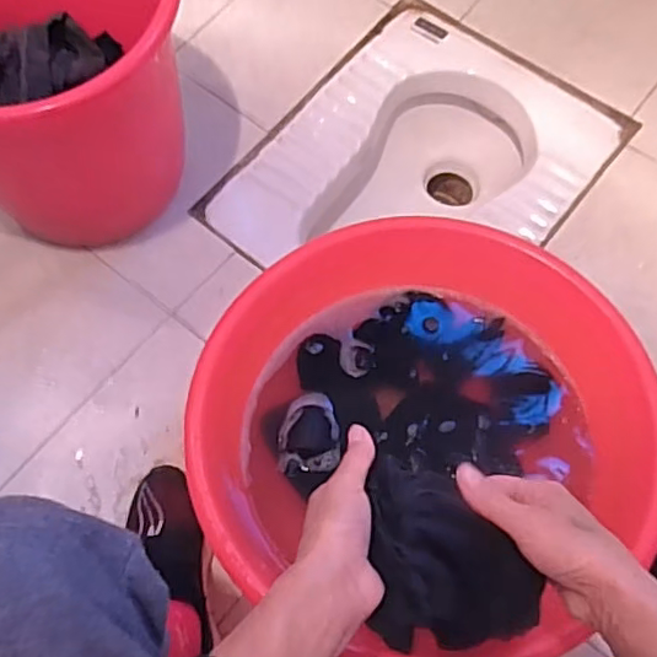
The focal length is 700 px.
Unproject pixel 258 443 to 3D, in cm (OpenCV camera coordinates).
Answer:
(-8.2, 13.5, 81.3)

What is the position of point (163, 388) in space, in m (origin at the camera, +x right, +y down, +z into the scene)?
(-0.212, 0.079, 0.901)

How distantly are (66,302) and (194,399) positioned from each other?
33.1cm

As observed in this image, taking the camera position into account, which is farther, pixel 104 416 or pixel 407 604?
pixel 104 416

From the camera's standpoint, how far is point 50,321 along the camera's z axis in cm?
94.0

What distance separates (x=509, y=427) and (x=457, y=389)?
0.085 meters

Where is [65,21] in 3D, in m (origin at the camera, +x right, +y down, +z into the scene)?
(-0.342, -0.398, 0.930)

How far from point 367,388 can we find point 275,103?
1.650 ft

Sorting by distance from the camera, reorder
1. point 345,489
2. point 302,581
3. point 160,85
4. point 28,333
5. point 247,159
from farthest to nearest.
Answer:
1. point 247,159
2. point 28,333
3. point 160,85
4. point 345,489
5. point 302,581

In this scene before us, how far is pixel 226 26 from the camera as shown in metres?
1.142

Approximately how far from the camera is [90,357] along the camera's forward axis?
91.5 centimetres

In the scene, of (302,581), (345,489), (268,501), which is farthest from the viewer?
(268,501)

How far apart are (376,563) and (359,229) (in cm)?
48.2

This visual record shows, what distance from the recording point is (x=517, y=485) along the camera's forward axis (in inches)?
18.53

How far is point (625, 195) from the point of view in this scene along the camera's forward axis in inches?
40.11

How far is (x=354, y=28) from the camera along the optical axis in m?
1.160

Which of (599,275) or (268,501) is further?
(599,275)

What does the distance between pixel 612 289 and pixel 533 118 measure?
30.6cm

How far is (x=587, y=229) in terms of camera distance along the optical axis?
3.268ft

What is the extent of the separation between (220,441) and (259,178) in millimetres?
461

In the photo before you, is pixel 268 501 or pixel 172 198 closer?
pixel 268 501

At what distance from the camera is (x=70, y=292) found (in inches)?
37.67

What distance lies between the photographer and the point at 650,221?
1000 millimetres
